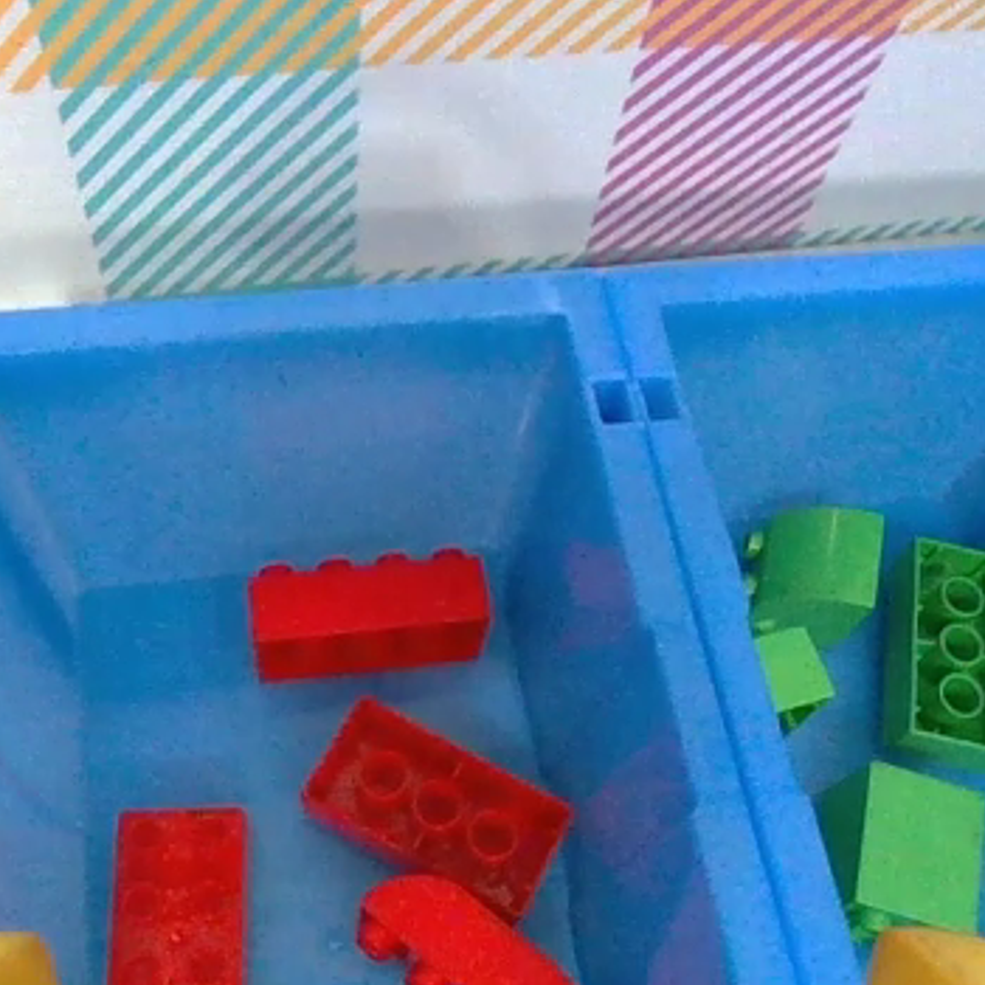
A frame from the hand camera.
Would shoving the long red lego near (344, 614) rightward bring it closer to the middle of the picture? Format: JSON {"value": "yes"}
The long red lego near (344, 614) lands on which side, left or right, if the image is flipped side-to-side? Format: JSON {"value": "right"}
